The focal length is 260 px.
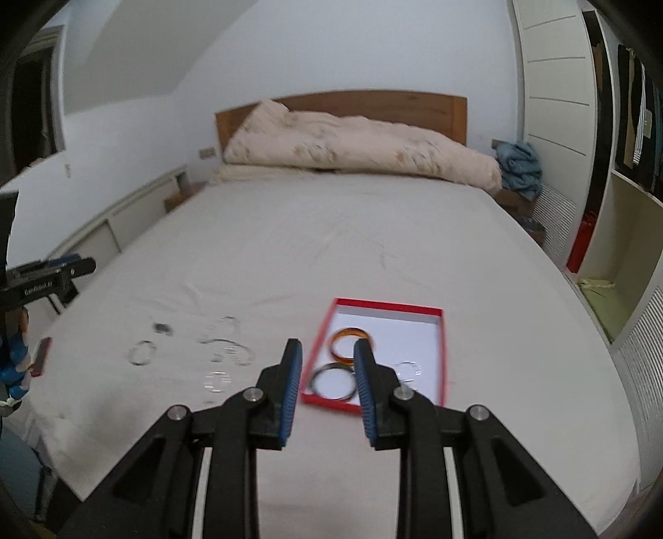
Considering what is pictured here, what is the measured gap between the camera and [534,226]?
3.969ft

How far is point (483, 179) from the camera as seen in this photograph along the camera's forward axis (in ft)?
3.505

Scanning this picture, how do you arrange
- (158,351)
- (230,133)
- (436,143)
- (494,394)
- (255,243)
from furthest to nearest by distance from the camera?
(230,133) > (436,143) > (255,243) > (158,351) > (494,394)

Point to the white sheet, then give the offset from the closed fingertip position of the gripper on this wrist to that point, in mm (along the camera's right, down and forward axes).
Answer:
(331, 248), offset (9, -118, 558)

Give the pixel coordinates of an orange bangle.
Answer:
(342, 334)

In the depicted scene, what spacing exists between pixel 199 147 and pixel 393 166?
1618 mm

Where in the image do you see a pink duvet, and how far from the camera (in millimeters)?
(352, 145), 1207 millimeters

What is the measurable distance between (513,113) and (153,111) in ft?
8.838

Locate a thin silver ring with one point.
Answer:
(408, 369)

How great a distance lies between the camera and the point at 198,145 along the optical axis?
1741 mm

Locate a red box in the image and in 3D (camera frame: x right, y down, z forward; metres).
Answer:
(441,352), at (0.181, 0.117, 0.366)

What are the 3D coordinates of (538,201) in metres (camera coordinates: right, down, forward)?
(1.372, -0.508, 1.181)

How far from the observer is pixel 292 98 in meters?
1.423

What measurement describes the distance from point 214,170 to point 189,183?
311 millimetres

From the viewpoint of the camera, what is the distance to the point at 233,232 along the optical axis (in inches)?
32.84

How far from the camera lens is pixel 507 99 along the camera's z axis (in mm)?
1113

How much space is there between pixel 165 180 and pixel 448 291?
6.950 feet

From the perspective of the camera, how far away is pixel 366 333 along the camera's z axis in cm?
43.6

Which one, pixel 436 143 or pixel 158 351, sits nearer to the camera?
pixel 158 351

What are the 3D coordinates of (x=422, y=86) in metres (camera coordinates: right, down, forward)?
(0.625, -1.276, 1.248)

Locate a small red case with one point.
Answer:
(41, 356)

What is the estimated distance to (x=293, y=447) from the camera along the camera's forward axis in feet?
0.956

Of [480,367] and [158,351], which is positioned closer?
[480,367]
